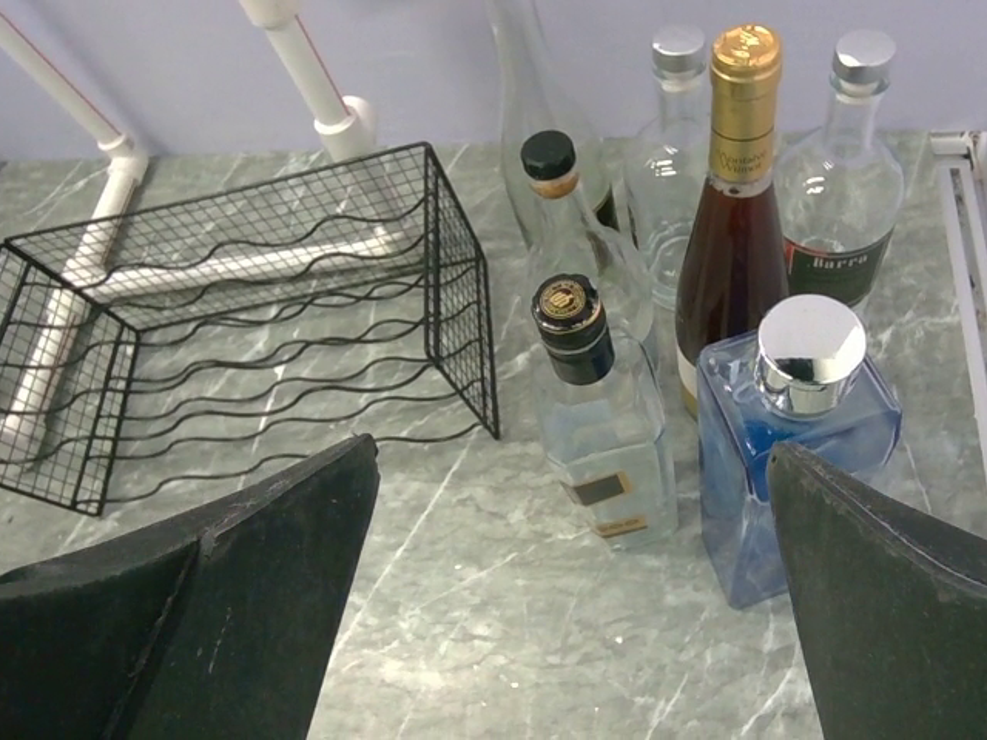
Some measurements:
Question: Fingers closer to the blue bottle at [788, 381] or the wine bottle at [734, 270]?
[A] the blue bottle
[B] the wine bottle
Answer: [A] the blue bottle

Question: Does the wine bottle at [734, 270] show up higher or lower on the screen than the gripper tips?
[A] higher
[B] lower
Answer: [A] higher

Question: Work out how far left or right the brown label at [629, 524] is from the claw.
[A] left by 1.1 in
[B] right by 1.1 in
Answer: [B] right by 1.1 in

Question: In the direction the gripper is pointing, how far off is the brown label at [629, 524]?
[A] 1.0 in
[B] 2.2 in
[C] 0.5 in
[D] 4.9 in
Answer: [D] 4.9 in

